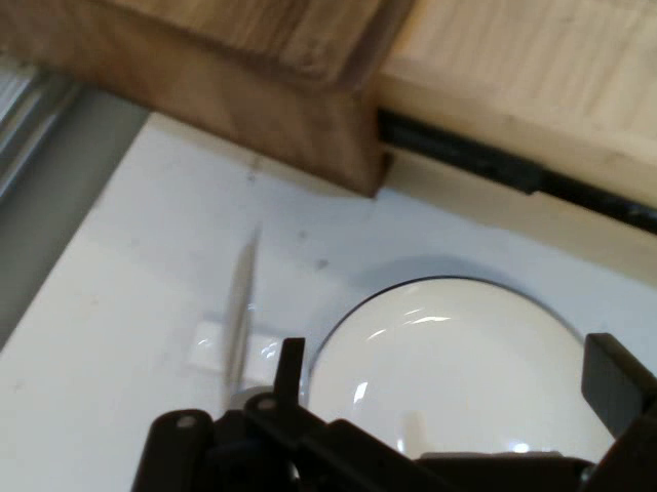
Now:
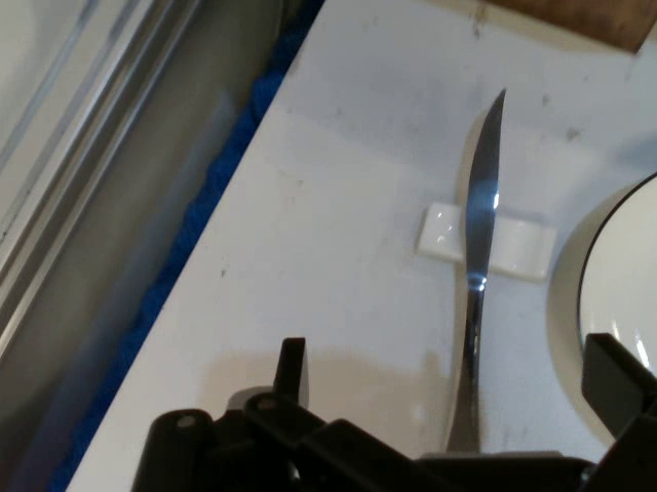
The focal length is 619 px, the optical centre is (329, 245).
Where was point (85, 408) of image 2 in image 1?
out of view
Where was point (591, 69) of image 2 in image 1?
[338, 210]
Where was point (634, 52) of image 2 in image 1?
[372, 198]
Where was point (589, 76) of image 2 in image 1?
[337, 216]
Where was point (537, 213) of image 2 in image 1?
[290, 330]
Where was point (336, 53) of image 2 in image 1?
[136, 192]
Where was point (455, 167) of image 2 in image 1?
[227, 290]
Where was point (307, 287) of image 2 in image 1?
[89, 401]
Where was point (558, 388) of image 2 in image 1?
hidden
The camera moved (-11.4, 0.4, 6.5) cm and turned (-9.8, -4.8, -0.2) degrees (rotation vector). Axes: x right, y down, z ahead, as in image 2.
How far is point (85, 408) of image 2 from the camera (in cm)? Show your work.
In image 1: out of view, so can't triangulate
Estimated depth ≈ 68.2 cm
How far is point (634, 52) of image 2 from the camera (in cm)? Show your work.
In image 1: (372, 198)
Lens distortion: small
With the camera's turn undone = (372, 198) rotated by (9.8, 4.8, 0.2) degrees = (427, 88)
Disparity in x = 427 − 634 = -207 px
Pixels from centre = 427 − 329 = 98 px
Depth = (focal length × move right − pixels from centre × move ahead) ÷ disparity = (619 × (-11.4) − 98 × 6.5) ÷ (-207) = (-7056.6 − 637) ÷ (-207) = -7693.6 ÷ (-207) = 37.2 cm
